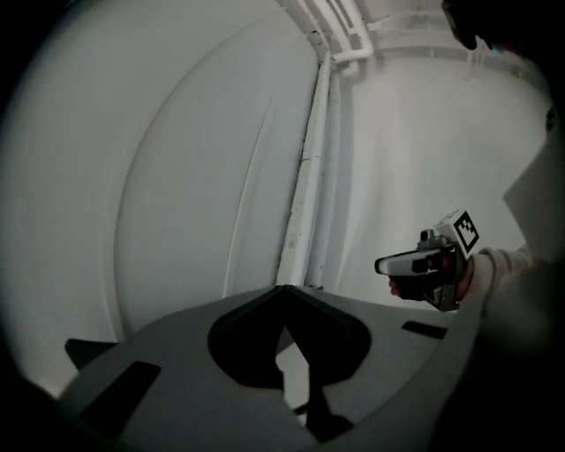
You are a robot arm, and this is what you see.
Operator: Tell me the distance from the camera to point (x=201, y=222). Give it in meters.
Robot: 0.300 metres.
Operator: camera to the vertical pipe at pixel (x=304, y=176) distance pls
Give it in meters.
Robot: 0.549 metres.
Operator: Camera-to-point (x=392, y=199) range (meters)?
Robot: 0.743 metres.
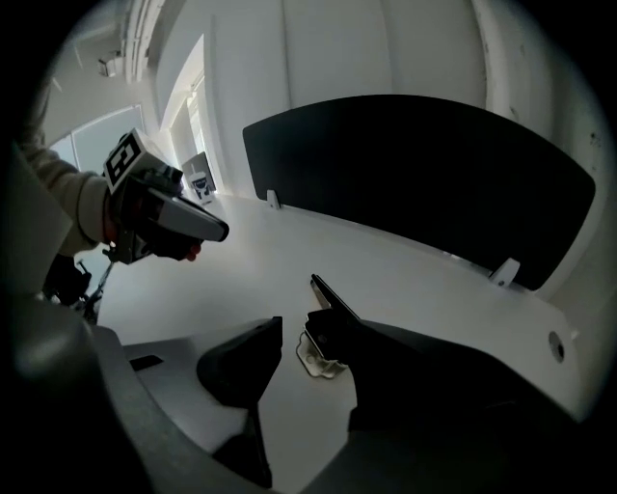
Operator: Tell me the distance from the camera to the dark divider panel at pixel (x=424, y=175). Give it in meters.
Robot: 0.187 metres.
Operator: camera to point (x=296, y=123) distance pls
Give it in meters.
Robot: 0.265 metres.
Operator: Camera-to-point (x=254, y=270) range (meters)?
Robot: 0.243 metres.
